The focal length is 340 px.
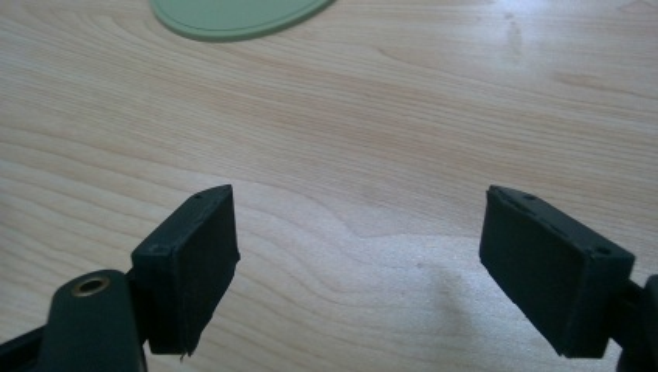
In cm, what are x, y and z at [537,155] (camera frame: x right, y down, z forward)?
(9.4, -1.3, 15.0)

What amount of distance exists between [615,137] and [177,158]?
20.9 centimetres

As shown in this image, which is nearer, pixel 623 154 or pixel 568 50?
pixel 623 154

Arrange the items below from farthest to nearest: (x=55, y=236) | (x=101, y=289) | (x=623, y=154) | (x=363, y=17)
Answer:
(x=363, y=17) → (x=55, y=236) → (x=623, y=154) → (x=101, y=289)

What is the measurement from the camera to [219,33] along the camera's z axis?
21.4cm

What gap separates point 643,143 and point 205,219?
182 mm

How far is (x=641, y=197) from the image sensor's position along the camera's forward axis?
0.447ft

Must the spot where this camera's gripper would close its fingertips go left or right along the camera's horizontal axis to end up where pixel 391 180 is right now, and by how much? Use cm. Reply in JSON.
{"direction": "right", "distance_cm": 2.0}

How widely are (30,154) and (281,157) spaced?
0.152 metres

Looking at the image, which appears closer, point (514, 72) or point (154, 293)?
point (154, 293)

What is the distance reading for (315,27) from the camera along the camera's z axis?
20.9 centimetres

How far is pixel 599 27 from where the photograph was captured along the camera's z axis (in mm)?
179

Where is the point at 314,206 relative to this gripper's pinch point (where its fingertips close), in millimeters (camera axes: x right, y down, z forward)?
(-15, 3, 41)

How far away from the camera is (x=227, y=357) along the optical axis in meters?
0.129

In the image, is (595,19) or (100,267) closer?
(100,267)

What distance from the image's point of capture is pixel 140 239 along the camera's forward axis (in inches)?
6.22

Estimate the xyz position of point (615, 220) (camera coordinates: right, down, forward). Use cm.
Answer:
(11.4, 1.4, 13.3)

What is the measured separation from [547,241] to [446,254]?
0.066 m

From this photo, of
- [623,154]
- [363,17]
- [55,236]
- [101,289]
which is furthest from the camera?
[363,17]

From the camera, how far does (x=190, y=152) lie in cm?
17.8

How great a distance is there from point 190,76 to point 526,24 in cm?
19.7

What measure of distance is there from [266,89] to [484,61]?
120 mm

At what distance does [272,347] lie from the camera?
12.8cm

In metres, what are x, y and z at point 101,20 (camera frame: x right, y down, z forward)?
(-0.167, -0.121, 0.246)

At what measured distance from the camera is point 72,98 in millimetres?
211

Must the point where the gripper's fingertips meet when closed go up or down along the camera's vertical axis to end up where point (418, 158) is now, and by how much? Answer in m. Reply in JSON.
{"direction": "up", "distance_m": 0.019}

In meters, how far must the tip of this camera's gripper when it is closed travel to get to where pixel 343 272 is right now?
0.039
